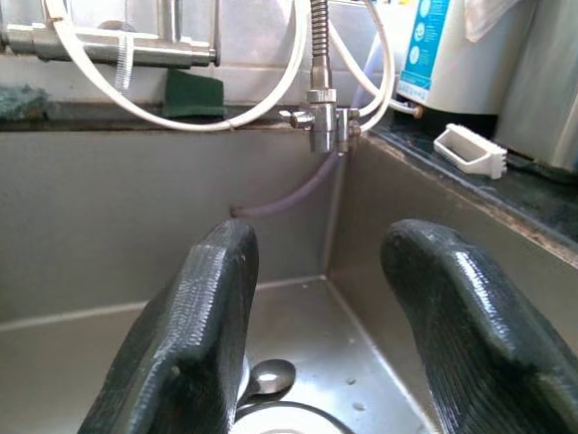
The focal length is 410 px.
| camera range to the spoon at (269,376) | 0.404 meters |
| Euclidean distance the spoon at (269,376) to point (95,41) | 0.357 meters |
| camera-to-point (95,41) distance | 0.346 meters |
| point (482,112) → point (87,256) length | 0.447 meters |
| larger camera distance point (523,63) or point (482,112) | point (482,112) |
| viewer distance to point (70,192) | 0.386 meters |
